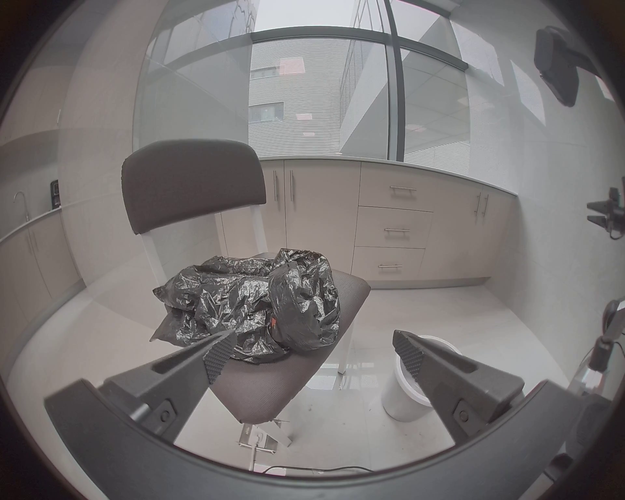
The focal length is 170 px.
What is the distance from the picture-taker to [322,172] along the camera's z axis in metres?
0.773

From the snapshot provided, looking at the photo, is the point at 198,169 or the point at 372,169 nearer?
the point at 198,169

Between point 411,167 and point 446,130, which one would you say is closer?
point 411,167

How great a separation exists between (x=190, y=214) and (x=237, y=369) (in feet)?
1.050

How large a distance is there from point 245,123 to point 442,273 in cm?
181.7

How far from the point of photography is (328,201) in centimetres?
82.9

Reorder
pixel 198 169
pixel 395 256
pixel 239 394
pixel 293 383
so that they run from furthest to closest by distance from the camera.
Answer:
pixel 395 256, pixel 198 169, pixel 293 383, pixel 239 394

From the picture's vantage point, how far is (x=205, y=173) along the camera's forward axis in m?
0.328

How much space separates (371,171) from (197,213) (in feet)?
2.486

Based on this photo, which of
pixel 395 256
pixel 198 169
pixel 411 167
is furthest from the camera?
pixel 395 256

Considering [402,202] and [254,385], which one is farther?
[402,202]

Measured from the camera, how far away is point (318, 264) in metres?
0.396

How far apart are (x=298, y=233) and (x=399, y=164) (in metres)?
0.634

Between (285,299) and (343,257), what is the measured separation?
78.0 centimetres

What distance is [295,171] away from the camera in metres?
0.775

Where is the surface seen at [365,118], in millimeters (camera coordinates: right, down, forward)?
(417, -1039, 1088)

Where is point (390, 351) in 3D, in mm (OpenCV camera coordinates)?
(356, 458, 655)

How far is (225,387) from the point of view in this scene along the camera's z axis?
16.4 cm

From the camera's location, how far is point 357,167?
754mm

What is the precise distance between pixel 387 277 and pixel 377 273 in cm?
7.5

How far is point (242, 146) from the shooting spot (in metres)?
0.423

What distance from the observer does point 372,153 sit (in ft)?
3.945

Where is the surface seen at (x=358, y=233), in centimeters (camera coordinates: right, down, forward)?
(24.8, -9.3, 88.9)
